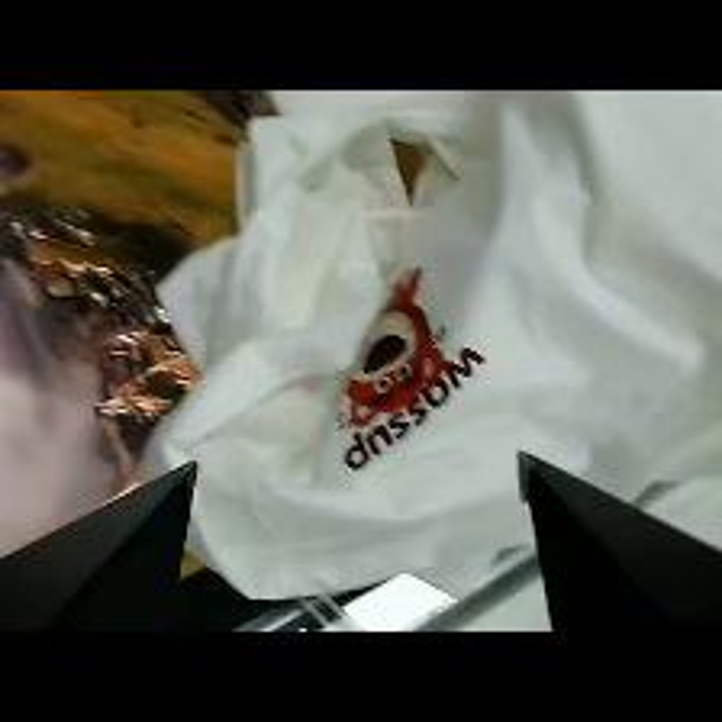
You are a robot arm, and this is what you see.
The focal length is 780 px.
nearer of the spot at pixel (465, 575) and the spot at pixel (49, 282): the spot at pixel (49, 282)
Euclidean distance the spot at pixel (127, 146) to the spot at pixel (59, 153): 3.5 centimeters
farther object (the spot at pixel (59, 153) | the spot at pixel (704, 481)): the spot at pixel (704, 481)
